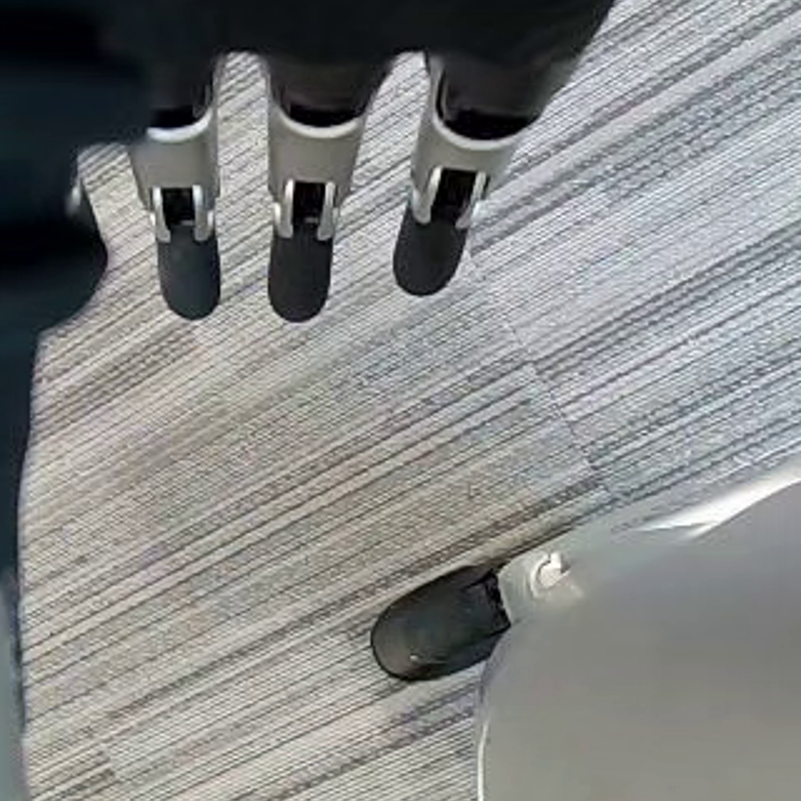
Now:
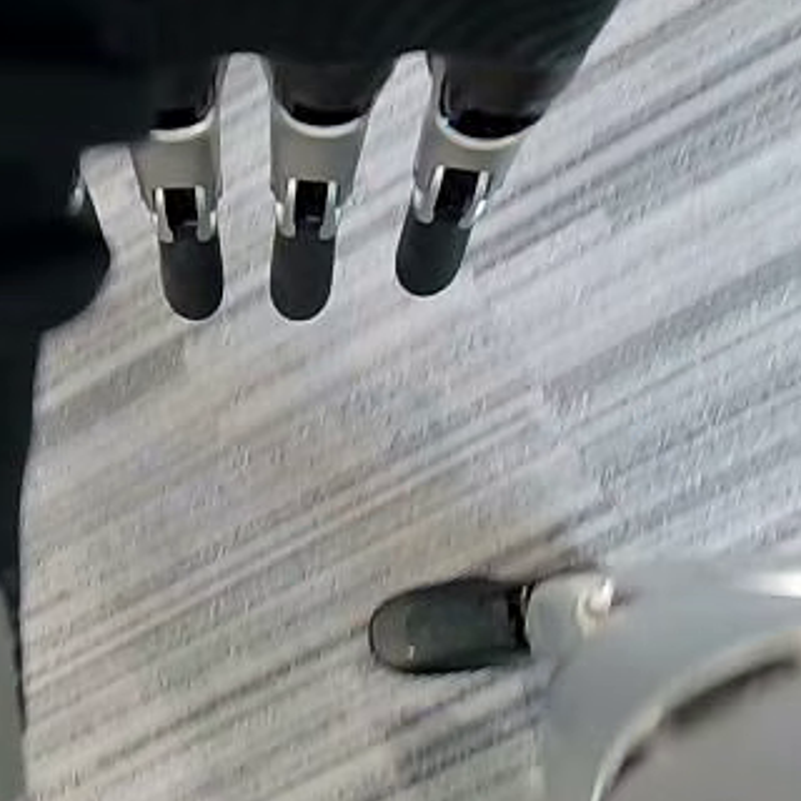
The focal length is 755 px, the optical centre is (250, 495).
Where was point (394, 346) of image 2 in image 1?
[392, 325]
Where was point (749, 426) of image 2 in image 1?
[744, 403]
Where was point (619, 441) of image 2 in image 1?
[609, 418]
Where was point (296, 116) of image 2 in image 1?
on the gripper
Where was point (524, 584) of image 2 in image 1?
[508, 557]
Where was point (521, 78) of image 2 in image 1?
on the gripper
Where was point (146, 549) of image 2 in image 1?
[153, 519]
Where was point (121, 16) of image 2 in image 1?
on the gripper
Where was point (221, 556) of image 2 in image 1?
[221, 527]
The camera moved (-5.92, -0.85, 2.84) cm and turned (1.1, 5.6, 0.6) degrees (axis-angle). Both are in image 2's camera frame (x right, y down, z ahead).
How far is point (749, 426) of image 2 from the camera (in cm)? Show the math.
Match in image 1: (744, 403)
Lens distortion: small
With the camera's turn undone = (744, 403) rotated by (-1.1, -5.6, -0.6) degrees = (643, 418)
Shift in x = 643 - 749 = -106 px
Pixels from centre = 643 - 250 = 393 px
Depth = (focal length · move right - pixels from centre · move ahead) / shift = (755 · (-5.92) - 393 · 2.84) / (-106) = (-4469.6 - 1116.12) / (-106) = -5585.72 / (-106) = 52.7 cm
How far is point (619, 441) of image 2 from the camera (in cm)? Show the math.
Match in image 1: (609, 418)
Lens distortion: small
With the camera's turn undone = (609, 418) rotated by (-1.1, -5.6, -0.6) degrees = (521, 432)
Shift in x = 521 - 619 = -98 px
Pixels from centre = 521 - 250 = 271 px
Depth = (focal length · move right - pixels from centre · move ahead) / shift = (755 · (-5.92) - 271 · 2.84) / (-98) = (-4469.6 - 769.64) / (-98) = -5239.24 / (-98) = 53.5 cm
